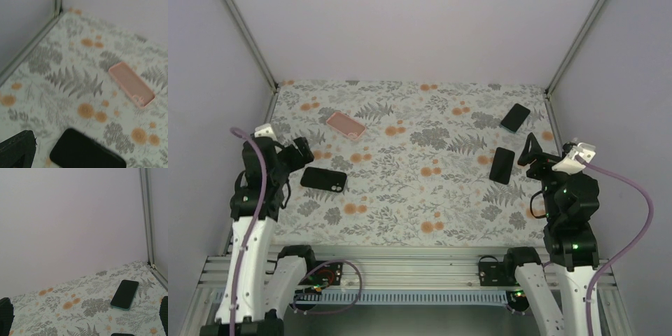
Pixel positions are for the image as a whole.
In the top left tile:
What is the separation between the fingertips and the case near x=131, y=85 in m?
=> 0.362 meters.
